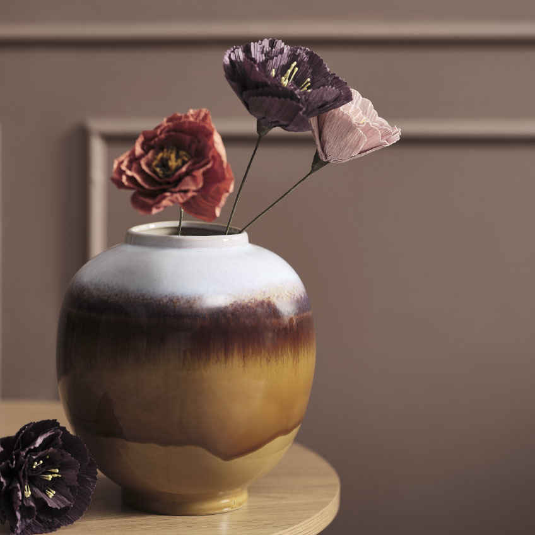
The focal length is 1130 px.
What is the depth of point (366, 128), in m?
0.95
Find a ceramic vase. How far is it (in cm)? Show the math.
Pixel: (186, 365)
Edge pixels: (186, 224), (186, 511)
Size in pixels = 511 - 224 = 287 px
Real size: about 23.9 cm
Distance = focal length * real size / size in pixels = 1130 * 23.9 / 287 = 94.1 cm
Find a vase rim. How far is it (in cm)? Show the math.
Pixel: (188, 236)
Edge pixels: (127, 233), (248, 237)
Size in pixels = sqrt((248 - 127)^2 + (237 - 233)^2) = 121 px
Real size: about 10.4 cm
Distance = focal length * real size / size in pixels = 1130 * 10.4 / 121 = 97.1 cm
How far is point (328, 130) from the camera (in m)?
0.96
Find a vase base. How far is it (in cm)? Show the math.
Pixel: (185, 502)
Edge pixels: (123, 502), (246, 502)
Size in pixels = 246 - 123 = 123 px
Real size: about 10.8 cm
Distance = focal length * real size / size in pixels = 1130 * 10.8 / 123 = 99.2 cm
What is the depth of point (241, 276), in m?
0.94
